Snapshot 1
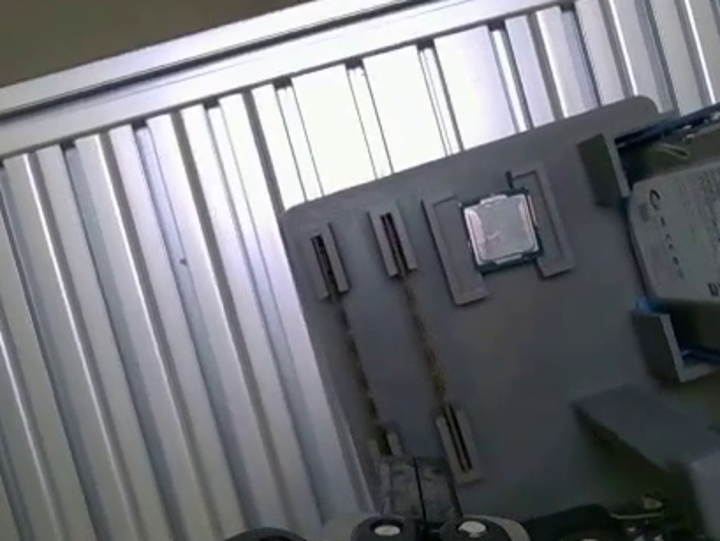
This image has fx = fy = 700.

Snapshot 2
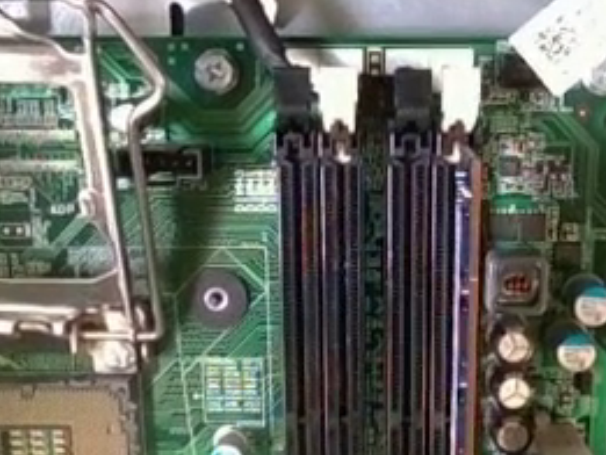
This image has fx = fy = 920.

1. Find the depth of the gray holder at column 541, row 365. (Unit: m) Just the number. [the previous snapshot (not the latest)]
0.365
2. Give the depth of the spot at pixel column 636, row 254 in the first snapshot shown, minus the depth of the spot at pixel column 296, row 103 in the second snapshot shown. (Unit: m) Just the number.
0.206
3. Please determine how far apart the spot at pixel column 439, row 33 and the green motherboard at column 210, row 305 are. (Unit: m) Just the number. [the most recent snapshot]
0.069
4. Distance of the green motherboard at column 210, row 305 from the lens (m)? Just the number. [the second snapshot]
0.182
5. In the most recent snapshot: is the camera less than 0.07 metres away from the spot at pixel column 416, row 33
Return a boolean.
False
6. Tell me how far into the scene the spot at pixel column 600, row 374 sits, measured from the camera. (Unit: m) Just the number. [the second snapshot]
0.179
